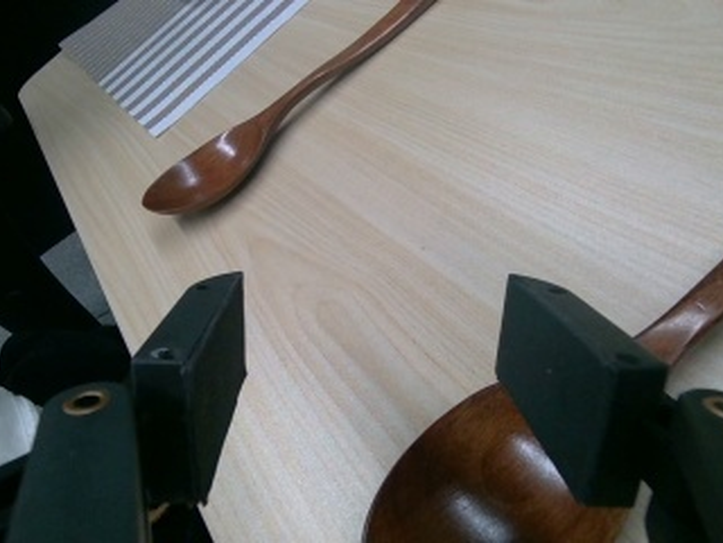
How far off is the surface at (245, 105) from whoever took this picture? Report lengths in centimeters. A rough figure will do. Reply in plain English. Answer: I'd estimate 26 cm.
Compute the depth of the surface at (572, 473) in camera coordinates. Report lengths in centimeters. A rough figure will do. Reply in plain English. Answer: The depth is 8 cm.
How far is the surface at (283, 37) from where the picture was taken? Report lengths in centimeters. A rough figure will do. Reply in plain English. Answer: About 29 cm from the camera.
